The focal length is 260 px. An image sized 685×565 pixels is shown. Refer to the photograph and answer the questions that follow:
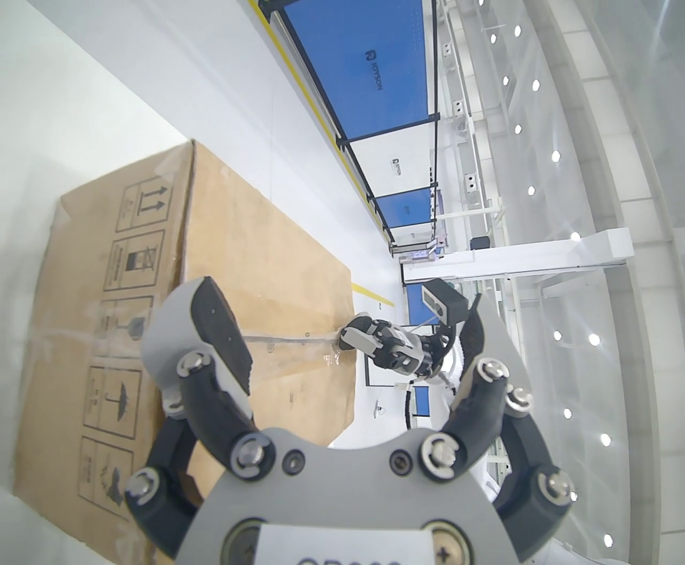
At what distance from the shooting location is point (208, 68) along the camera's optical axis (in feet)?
3.564

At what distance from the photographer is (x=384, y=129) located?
248.1 cm

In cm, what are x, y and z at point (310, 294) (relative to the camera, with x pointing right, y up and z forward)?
(-3.9, -1.2, 27.3)

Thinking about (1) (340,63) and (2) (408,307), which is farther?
(2) (408,307)

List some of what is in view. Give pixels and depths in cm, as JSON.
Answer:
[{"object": "box", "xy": [241, 257], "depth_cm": 17.4}]

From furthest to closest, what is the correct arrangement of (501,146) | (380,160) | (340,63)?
1. (501,146)
2. (380,160)
3. (340,63)

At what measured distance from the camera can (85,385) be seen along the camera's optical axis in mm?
134

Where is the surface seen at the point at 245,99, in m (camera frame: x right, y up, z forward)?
(-0.542, 0.983, 1.322)

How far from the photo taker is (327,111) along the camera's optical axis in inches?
92.31

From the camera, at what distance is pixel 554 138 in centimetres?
444.3

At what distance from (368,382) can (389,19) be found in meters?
3.290

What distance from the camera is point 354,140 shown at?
260.8cm

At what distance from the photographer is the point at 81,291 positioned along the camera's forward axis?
154mm

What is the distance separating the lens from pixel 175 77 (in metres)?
0.929

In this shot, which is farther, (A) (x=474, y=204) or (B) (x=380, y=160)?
(A) (x=474, y=204)

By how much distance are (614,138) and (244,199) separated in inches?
227.63

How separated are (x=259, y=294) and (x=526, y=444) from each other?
0.559 ft

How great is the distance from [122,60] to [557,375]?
7.341 meters
